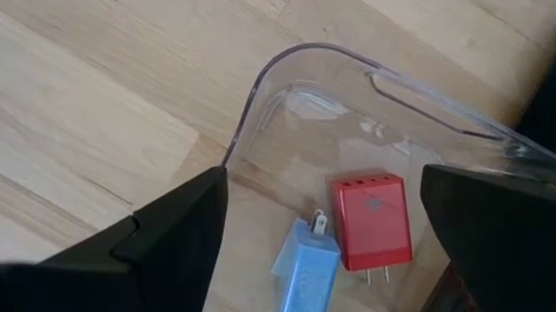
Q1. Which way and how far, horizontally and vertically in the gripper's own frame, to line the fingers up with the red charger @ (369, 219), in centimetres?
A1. Right: 3.9 centimetres; down: 9.6 centimetres

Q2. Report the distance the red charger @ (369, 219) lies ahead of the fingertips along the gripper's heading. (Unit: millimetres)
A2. Around 119 millimetres

